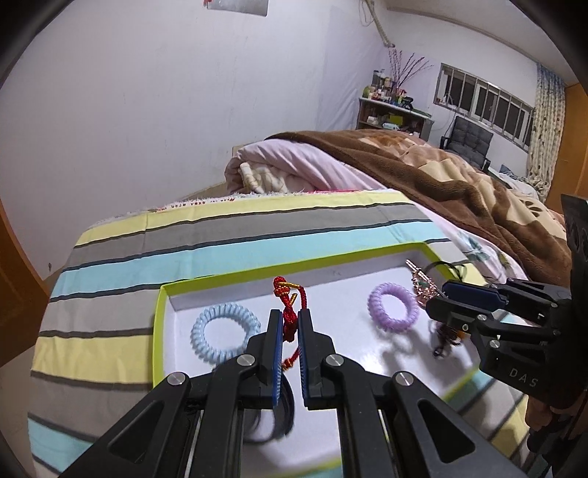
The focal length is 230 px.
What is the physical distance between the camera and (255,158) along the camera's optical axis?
572 millimetres

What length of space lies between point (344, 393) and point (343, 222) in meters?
0.266

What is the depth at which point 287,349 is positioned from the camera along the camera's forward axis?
0.551ft

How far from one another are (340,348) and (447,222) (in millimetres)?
433

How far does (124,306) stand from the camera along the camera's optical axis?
175 millimetres

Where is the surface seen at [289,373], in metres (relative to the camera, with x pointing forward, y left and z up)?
(0.152, 0.001, -0.087)

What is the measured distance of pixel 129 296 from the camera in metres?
0.185

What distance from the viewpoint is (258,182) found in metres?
0.572

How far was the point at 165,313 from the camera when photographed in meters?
0.157

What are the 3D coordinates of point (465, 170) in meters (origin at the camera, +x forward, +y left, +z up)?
(0.646, -0.688, 0.340)

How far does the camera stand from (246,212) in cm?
30.2

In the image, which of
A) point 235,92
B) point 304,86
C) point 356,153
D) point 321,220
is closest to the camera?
point 321,220

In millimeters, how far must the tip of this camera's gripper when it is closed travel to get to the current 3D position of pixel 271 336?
38

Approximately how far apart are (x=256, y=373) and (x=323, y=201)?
0.303m

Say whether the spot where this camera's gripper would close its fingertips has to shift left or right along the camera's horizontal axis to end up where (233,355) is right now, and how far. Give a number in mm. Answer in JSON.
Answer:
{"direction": "left", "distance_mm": 44}

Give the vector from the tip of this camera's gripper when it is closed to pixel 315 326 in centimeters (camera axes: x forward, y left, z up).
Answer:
(5.3, -2.0, -2.4)

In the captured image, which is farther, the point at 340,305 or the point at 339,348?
the point at 340,305

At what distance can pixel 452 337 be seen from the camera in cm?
16.0

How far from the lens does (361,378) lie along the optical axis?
2.67 inches

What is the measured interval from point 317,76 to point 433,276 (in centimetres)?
178.5

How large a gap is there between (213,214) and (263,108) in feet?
4.168

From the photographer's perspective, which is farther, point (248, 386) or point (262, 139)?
point (262, 139)

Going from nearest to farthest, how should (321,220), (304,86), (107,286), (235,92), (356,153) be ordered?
(107,286), (321,220), (356,153), (235,92), (304,86)

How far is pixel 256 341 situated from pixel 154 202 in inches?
48.84

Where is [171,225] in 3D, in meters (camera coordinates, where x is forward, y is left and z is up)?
(0.270, 0.161, 0.043)

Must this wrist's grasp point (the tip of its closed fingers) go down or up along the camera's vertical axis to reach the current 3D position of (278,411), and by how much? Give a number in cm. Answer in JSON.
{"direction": "down", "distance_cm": 6.6}

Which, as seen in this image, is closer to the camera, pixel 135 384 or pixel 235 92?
pixel 135 384
